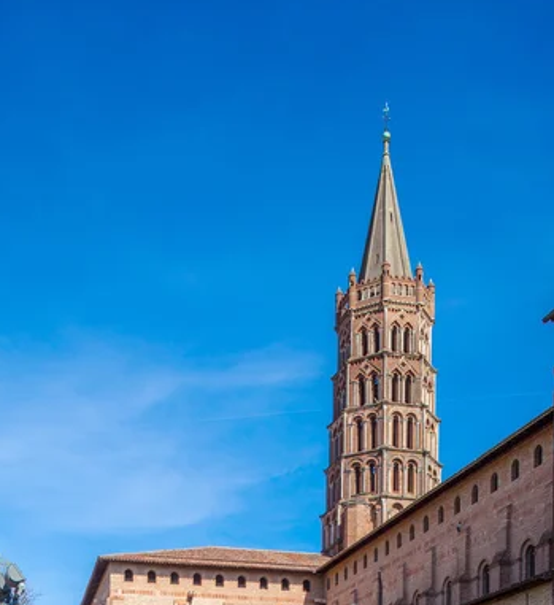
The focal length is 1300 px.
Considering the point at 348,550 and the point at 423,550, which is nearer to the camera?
the point at 423,550

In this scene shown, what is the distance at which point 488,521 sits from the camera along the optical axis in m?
48.3

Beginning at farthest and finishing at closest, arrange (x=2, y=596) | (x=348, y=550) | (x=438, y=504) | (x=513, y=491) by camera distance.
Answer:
1. (x=348, y=550)
2. (x=438, y=504)
3. (x=513, y=491)
4. (x=2, y=596)

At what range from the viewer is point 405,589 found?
59.8m

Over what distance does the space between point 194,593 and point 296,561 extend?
271 inches

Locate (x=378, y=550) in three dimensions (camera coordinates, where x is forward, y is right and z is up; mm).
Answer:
(65815, 5104, -12462)

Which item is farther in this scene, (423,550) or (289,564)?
(289,564)

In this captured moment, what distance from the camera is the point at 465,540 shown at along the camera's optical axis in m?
51.4

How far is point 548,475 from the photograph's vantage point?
1645 inches

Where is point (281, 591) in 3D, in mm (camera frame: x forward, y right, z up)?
(77939, 283, -17279)

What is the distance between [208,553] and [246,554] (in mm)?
2469

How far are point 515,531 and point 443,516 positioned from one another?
9400 millimetres

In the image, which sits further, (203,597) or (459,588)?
(203,597)

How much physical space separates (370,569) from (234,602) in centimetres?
1282

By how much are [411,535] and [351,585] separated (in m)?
12.9

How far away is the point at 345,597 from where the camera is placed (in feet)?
239

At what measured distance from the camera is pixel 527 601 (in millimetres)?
36217

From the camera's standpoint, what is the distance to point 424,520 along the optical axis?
57.5m

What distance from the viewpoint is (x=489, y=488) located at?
159 feet

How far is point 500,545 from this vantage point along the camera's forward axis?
4680 centimetres

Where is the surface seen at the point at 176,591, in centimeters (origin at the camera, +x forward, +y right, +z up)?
(7635, -588, -1699)

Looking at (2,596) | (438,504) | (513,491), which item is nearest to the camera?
(2,596)

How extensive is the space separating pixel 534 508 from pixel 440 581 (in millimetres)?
11982
